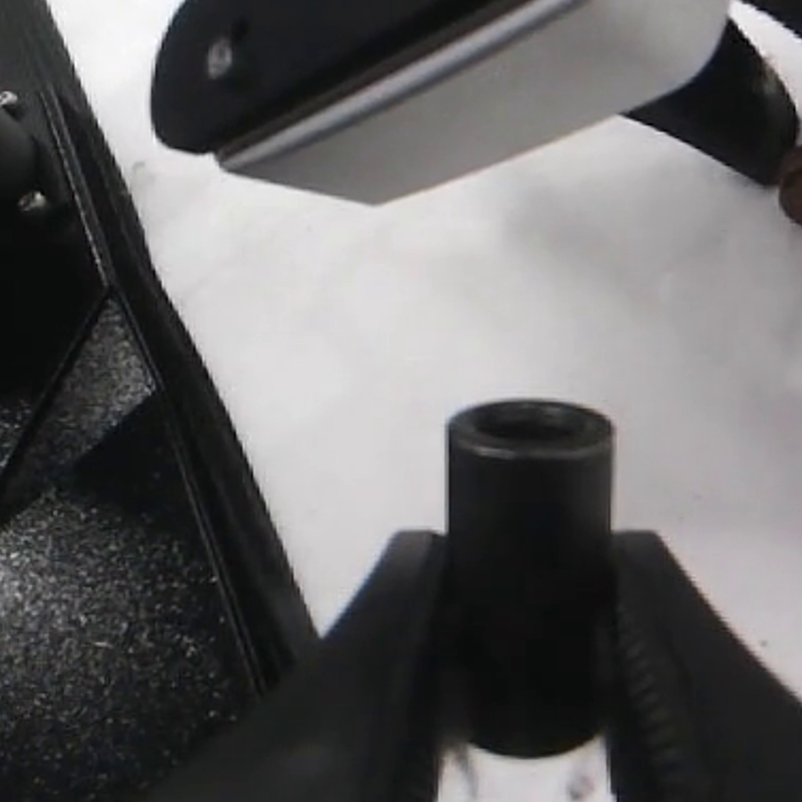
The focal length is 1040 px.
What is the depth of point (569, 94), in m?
0.112
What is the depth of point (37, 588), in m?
0.248
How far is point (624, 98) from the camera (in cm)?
11.4
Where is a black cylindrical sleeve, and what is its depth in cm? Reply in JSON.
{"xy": [530, 518], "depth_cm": 10.3}
